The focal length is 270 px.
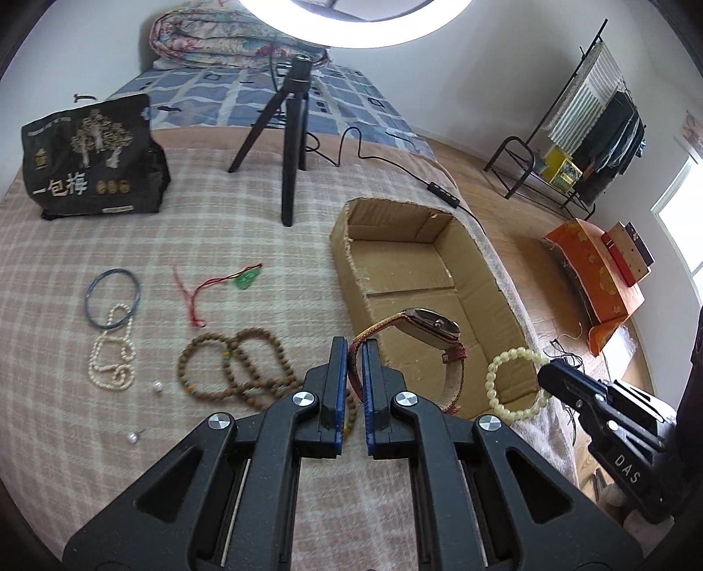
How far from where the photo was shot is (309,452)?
0.067 m

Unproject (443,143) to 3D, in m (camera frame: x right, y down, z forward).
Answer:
(0.680, -0.989, 1.755)

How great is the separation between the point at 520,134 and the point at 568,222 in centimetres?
98.7

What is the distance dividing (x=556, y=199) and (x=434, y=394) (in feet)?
9.985

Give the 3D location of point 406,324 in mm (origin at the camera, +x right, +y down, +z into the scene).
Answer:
(27, 24, 131)

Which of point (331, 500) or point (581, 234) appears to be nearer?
point (331, 500)

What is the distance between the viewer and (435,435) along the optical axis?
60 mm

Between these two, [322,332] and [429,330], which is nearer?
[429,330]

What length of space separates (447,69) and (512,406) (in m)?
1.825

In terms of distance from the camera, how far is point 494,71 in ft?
4.073

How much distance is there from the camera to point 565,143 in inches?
52.19

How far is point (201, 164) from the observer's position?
335mm

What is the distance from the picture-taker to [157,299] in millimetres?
212

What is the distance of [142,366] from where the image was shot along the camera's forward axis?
17.3cm

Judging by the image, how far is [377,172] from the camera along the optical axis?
46.5cm

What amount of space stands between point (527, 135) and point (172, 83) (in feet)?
7.909

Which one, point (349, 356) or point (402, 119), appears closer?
point (349, 356)
